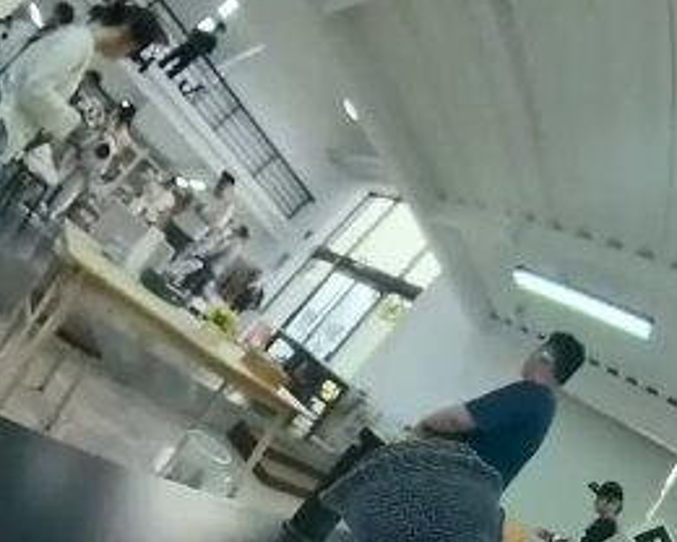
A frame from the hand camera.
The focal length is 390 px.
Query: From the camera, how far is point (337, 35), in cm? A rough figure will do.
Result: 287 cm
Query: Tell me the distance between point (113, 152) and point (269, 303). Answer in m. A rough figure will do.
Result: 4.27 m
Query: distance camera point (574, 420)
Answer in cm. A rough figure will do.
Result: 365 cm
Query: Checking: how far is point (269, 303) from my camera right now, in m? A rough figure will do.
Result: 7.84 m
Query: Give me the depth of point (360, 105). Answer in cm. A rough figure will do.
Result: 319 cm
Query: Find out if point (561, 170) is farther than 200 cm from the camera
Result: yes
